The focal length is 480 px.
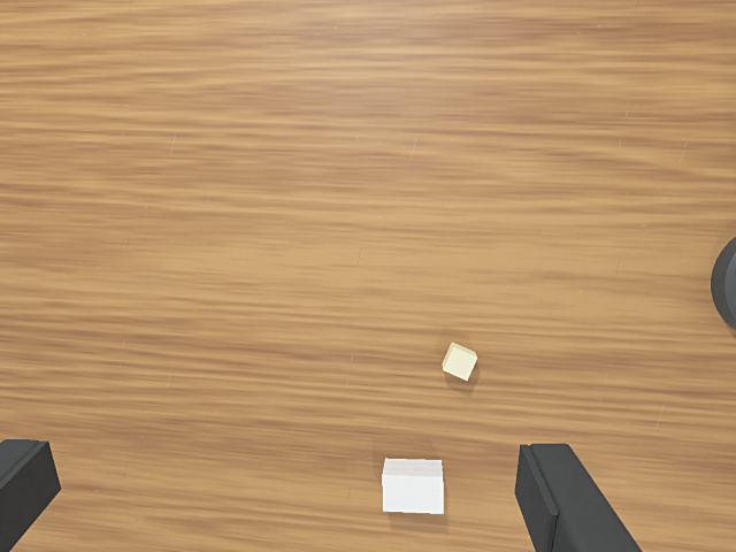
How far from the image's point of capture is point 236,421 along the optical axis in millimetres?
408

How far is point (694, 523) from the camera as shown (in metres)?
0.371

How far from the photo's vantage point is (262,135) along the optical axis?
39.0cm

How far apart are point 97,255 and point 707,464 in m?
0.523

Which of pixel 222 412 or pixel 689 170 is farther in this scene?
pixel 222 412

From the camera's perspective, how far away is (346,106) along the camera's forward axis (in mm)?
381

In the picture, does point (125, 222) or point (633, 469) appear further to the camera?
point (125, 222)

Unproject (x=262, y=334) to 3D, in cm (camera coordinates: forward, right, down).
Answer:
(40.0, -8.8, 4.9)

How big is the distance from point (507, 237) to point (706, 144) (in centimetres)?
15.8

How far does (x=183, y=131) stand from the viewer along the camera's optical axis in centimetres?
39.8

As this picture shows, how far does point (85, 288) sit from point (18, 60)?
203mm

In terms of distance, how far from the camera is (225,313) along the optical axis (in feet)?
1.322

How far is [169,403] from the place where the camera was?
413mm

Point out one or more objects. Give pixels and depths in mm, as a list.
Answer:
- block (459, 361): 364 mm

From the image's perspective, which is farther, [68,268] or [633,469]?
[68,268]

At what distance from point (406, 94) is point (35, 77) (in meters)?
0.319

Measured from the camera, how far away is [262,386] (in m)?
0.403

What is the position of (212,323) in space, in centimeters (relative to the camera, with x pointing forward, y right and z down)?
(40.5, -13.2, 4.0)
